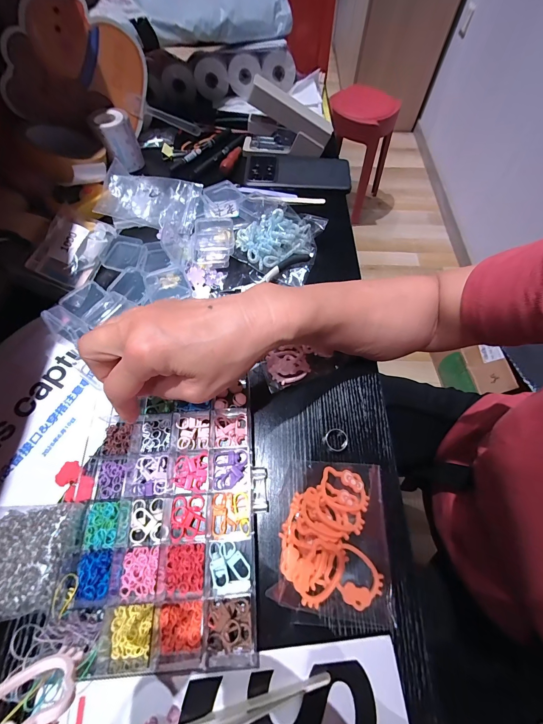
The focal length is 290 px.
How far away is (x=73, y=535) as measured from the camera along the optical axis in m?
0.239

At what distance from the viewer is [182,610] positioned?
219 millimetres

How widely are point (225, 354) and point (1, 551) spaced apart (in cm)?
22.9

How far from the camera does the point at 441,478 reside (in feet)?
1.365

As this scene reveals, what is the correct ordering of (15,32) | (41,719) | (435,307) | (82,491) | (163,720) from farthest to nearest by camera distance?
(15,32), (435,307), (82,491), (163,720), (41,719)

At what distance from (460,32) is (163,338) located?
1.859 meters

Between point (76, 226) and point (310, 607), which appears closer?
point (310, 607)

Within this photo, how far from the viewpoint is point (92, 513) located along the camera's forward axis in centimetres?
24.5

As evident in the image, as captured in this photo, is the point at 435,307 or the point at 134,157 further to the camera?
the point at 134,157

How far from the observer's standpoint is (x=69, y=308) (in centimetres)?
33.5

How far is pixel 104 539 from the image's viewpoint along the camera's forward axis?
238 mm

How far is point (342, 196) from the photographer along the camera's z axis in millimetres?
415

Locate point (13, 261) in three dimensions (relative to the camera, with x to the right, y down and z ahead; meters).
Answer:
(-0.283, -0.112, 0.322)

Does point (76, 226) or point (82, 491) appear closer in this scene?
point (82, 491)

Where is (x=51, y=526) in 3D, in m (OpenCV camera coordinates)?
(-0.173, 0.129, 0.237)

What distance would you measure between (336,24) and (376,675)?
8.367ft

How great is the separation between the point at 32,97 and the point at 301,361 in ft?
1.647

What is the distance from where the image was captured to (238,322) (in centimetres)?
20.3

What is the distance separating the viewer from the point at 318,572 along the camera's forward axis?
23.2 cm

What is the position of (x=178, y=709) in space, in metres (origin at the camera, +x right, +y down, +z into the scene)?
(-0.061, 0.230, 0.203)

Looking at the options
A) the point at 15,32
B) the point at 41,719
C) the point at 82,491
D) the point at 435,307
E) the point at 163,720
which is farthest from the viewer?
the point at 15,32

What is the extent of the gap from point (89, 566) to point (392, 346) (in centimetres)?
31.6
